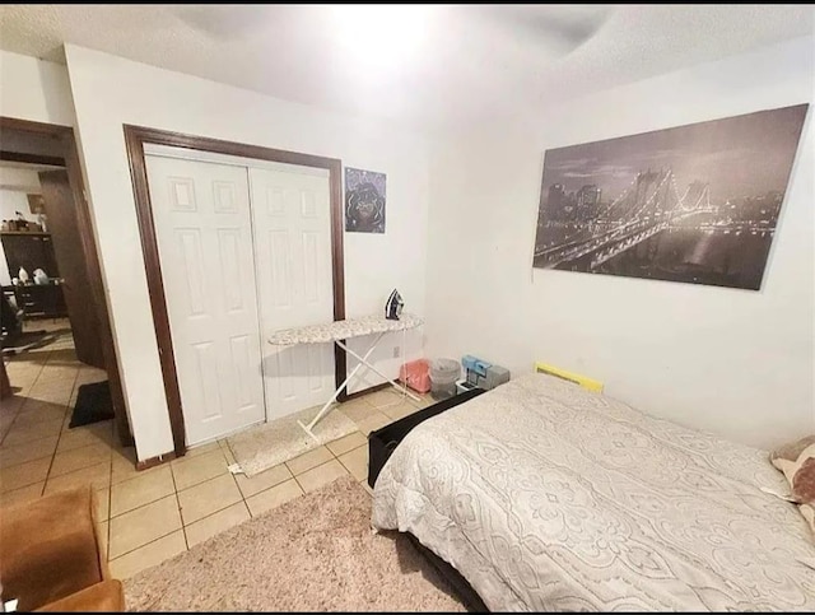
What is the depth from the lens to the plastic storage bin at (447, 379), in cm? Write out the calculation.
Edge pixels: (444, 358), (444, 399)
Real span across the view ≈ 37.5 cm
Span in the image = 399 − 358 = 41 px
Focal length ≈ 320 px
Distance = focal length × real span / span in the image = 320 × 37.5 / 41 = 292.7 cm
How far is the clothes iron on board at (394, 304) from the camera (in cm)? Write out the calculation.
Edge pixels: (396, 289), (389, 319)
Real span across the view ≈ 27.3 cm
Span in the image = √((396 − 389)² + (319 − 289)²) = 31 px
Distance = focal length × real span / span in the image = 320 × 27.3 / 31 = 281.8 cm
